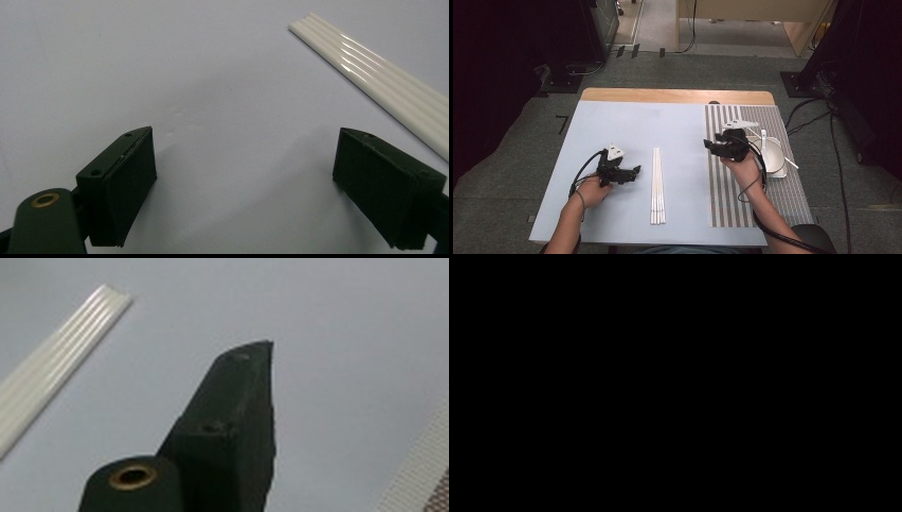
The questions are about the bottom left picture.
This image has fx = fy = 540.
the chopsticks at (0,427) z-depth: 25.2 cm
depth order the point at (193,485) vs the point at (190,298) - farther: The point at (190,298)
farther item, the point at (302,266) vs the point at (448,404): The point at (302,266)
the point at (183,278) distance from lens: 26.8 cm
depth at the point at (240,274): 25.8 cm
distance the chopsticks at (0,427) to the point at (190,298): 9.7 cm
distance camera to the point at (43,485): 23.2 cm
